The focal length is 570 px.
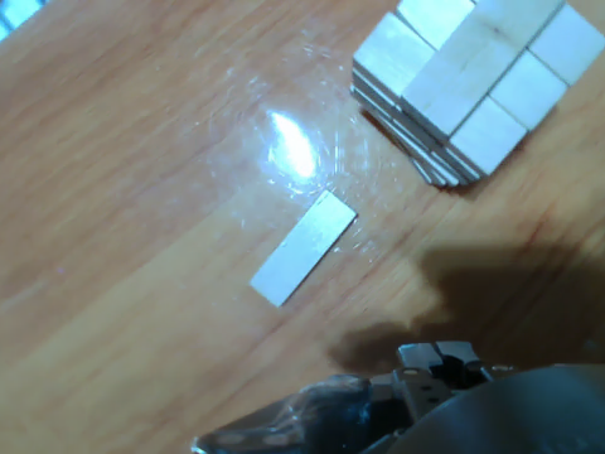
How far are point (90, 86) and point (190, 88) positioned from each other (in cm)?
6.3

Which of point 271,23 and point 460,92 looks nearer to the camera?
point 460,92

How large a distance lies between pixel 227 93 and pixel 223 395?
7.49 inches

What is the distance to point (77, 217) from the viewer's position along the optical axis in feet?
1.215

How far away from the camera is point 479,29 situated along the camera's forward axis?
0.730 ft

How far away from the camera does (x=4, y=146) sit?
37.2cm

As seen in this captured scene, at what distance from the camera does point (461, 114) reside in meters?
0.225

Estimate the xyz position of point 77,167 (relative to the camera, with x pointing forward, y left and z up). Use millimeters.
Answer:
(369, 141, 38)

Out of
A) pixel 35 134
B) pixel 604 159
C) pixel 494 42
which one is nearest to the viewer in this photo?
pixel 494 42

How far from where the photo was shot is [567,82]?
9.08 inches

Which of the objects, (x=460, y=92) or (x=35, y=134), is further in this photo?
(x=35, y=134)

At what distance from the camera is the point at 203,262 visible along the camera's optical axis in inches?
14.38

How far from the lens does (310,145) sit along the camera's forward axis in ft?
1.172

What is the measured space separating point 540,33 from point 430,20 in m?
0.044

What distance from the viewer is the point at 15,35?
0.368 meters

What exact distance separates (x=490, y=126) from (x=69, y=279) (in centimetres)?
27.5

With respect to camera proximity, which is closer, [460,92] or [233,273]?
[460,92]

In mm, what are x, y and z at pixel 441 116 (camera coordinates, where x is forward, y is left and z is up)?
(225, -56, 44)

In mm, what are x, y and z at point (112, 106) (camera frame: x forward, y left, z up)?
(366, 118, 75)

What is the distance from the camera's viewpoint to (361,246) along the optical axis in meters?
0.357

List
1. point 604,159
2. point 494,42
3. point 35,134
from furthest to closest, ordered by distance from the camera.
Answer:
point 35,134
point 604,159
point 494,42

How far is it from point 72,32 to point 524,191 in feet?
0.976

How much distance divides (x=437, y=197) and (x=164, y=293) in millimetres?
183
